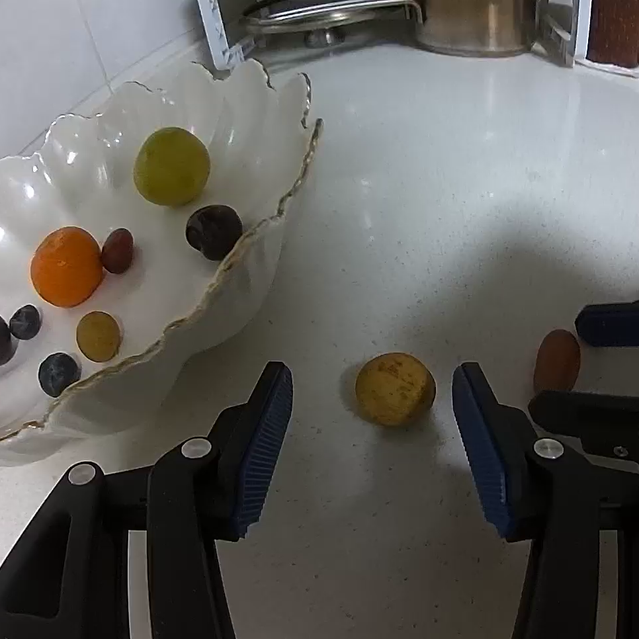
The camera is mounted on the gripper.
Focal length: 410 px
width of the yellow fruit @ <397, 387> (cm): 2.8
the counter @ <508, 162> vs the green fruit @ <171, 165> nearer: green fruit
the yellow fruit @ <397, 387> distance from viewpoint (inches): 5.1
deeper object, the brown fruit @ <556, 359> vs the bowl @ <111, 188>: bowl
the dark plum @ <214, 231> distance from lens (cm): 18.5
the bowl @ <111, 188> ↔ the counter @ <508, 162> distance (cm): 28.1
